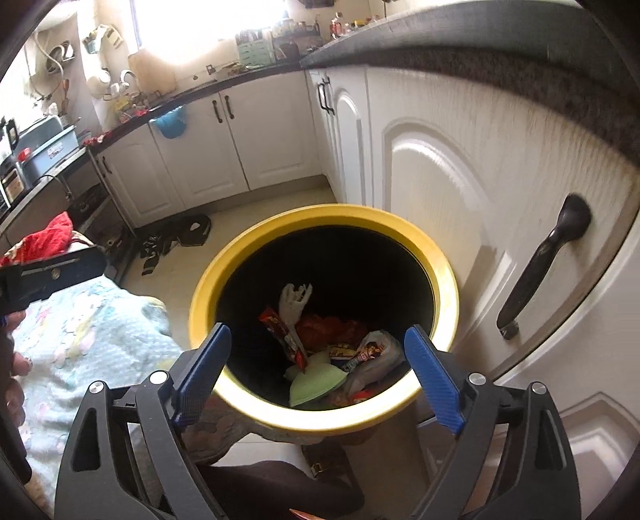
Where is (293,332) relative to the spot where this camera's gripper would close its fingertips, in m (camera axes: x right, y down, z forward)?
(-0.040, 0.074, 0.250)

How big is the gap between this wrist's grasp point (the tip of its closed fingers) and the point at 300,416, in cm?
7.8

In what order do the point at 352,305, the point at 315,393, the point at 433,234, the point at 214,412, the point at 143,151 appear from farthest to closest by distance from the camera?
the point at 143,151 > the point at 352,305 > the point at 315,393 > the point at 433,234 > the point at 214,412

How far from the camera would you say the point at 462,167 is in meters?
0.17

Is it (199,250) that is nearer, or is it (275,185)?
(199,250)

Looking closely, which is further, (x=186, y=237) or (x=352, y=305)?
(x=186, y=237)

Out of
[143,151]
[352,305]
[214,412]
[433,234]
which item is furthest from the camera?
[143,151]

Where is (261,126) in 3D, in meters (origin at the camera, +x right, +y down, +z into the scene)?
(-0.279, -0.665, 1.048)

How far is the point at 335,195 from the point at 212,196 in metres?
0.72

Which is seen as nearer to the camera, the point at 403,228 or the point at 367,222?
the point at 403,228

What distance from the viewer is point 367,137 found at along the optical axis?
0.41m

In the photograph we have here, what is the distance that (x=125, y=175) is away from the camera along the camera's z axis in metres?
1.03

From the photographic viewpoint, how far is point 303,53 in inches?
42.82

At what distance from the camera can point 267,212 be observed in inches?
50.88

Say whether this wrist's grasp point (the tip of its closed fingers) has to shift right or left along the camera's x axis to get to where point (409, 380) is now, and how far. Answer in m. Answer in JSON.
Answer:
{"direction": "right", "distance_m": 0.065}

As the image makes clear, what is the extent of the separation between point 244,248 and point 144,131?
1.20m

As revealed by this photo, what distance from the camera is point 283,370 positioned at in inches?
14.50

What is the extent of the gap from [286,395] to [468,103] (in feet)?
1.30

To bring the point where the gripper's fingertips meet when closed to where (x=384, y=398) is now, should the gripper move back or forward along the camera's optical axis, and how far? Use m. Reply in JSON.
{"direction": "forward", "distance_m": 0.021}

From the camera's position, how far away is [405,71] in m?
0.20

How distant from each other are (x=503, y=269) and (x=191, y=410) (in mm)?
210

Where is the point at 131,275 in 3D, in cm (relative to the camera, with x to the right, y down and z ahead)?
(-109.6, 7.2, 114.1)

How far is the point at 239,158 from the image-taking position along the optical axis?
3.778 ft

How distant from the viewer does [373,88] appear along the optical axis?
301mm

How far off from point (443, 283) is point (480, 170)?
4.29 inches

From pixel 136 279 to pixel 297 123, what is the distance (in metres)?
1.21

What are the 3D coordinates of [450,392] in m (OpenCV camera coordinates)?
(0.045, 0.044, 0.066)
